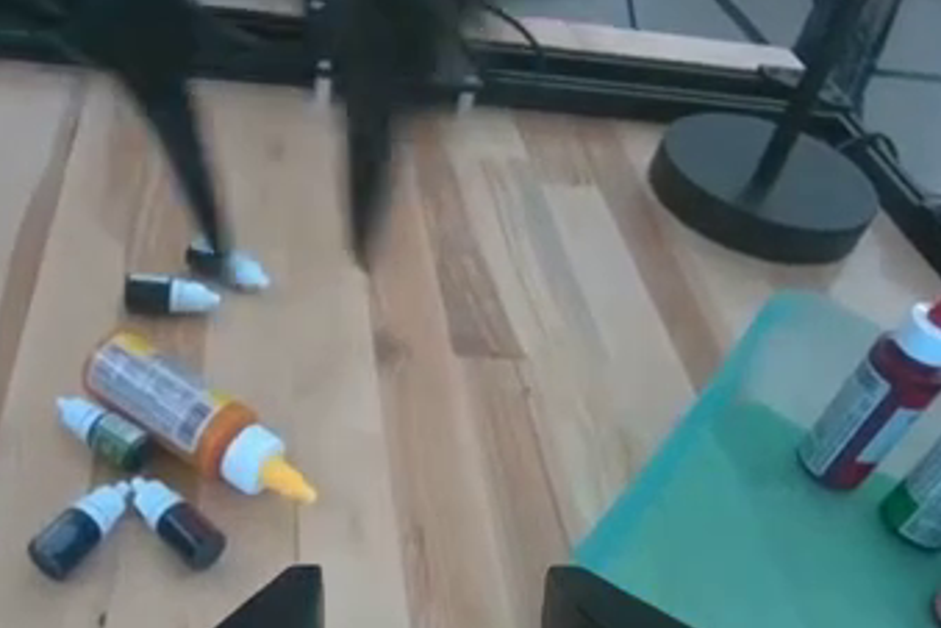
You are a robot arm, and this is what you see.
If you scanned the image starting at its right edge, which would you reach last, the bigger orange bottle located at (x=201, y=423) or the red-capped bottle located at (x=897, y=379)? the bigger orange bottle
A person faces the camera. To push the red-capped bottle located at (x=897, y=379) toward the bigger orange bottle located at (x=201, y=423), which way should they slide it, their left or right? right
